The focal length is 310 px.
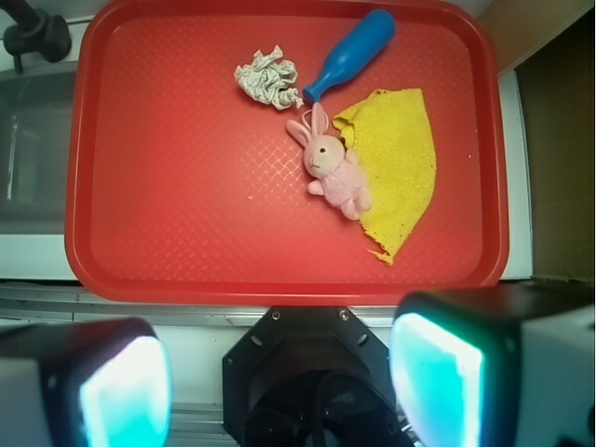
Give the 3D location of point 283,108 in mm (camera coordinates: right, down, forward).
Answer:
(0, -113, 289)

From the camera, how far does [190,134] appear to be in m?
0.292

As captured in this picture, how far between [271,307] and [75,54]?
0.329 m

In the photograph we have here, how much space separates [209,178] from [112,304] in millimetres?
153

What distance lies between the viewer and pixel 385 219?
28.6 centimetres

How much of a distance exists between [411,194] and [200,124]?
0.211 m

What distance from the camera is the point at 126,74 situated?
0.294m

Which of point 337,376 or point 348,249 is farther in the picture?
point 348,249

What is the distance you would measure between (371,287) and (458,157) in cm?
15.5

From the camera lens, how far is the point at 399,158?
11.10 inches

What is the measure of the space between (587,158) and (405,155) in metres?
0.158

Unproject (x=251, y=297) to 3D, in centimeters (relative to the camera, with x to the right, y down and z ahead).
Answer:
(-2.8, 6.3, 27.8)

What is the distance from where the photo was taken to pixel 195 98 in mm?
293

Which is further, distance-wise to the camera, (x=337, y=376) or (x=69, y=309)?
(x=69, y=309)

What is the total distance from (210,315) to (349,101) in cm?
24.4

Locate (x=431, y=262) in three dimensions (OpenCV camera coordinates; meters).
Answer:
(0.143, 0.033, 0.292)

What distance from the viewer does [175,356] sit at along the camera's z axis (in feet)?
0.940

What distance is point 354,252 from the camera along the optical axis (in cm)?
29.0

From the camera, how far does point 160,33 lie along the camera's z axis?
0.296 m

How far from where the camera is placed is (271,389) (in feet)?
0.670
